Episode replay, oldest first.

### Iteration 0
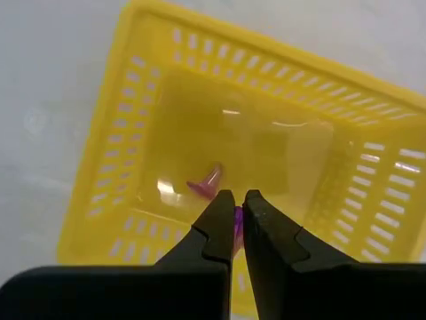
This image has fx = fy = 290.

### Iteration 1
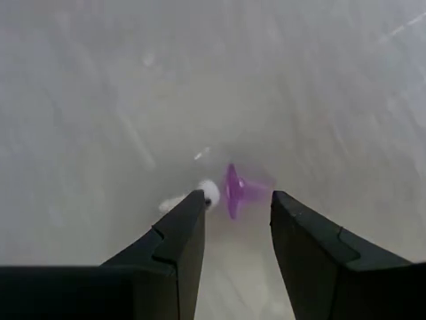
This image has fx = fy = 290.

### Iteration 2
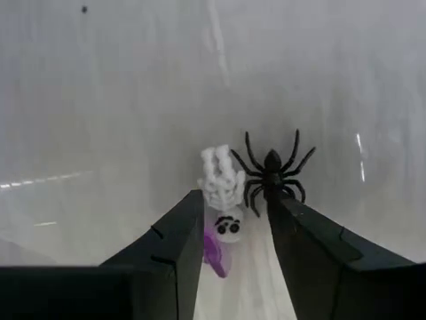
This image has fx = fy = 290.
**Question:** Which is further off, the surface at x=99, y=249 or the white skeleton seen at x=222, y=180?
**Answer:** surface at x=99, y=249

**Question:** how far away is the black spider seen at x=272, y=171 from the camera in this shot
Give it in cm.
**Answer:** 10.3

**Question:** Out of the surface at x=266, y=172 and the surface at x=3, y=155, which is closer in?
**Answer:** surface at x=266, y=172

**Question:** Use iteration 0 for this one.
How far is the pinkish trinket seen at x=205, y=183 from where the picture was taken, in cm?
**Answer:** 17.2

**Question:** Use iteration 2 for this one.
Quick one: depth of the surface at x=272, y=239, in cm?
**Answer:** 10.7

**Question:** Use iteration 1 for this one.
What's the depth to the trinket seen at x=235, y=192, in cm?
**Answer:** 12.8

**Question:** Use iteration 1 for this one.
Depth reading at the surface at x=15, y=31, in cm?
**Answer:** 14.1

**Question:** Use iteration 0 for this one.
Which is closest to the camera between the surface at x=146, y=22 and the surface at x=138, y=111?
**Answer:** surface at x=146, y=22

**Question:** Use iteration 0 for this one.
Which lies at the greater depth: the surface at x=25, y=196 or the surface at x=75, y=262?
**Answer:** surface at x=25, y=196

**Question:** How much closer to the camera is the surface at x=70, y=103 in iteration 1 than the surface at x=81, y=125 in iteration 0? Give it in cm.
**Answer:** 3.0

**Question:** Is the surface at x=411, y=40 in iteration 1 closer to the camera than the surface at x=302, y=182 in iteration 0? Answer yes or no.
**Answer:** Yes

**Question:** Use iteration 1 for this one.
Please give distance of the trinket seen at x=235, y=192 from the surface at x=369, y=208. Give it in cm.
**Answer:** 5.8

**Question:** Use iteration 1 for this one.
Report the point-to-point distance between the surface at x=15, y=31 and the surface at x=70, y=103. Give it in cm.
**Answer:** 4.6

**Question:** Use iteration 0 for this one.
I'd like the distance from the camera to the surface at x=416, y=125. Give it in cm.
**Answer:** 13.7

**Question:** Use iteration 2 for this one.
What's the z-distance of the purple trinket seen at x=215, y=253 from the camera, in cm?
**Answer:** 10.9

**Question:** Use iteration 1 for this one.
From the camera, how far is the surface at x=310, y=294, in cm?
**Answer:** 7.5

